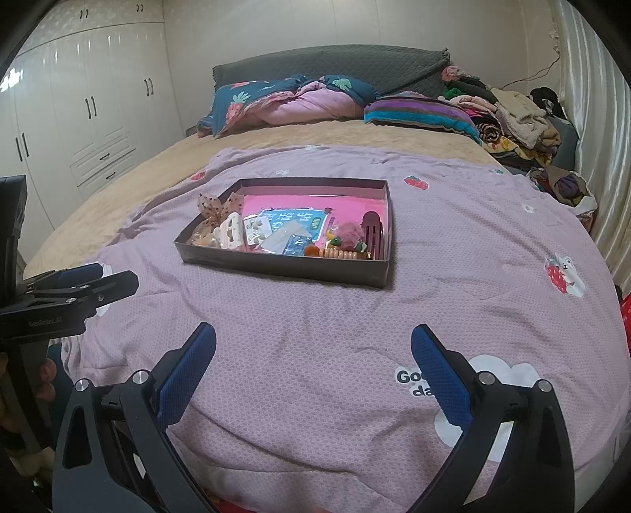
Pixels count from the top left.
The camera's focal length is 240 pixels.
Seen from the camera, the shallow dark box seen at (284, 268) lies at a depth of 29.2 centimetres.
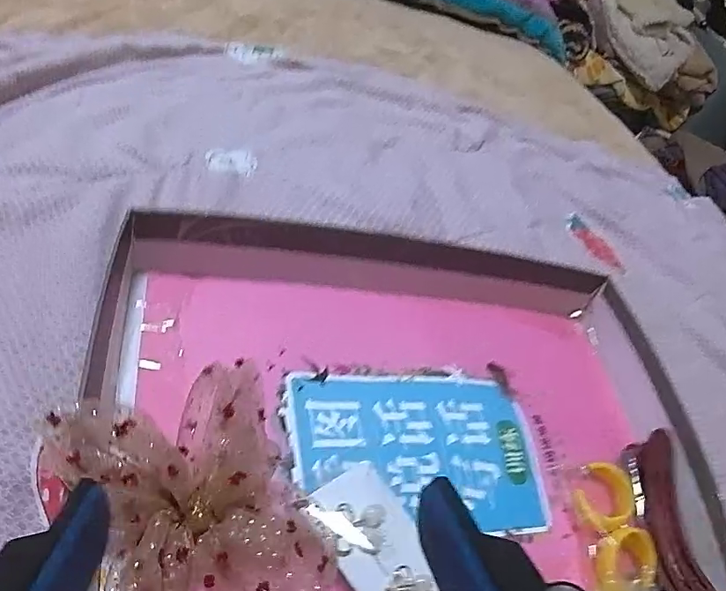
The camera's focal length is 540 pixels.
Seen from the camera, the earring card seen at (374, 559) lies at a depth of 18.2 centimetres.
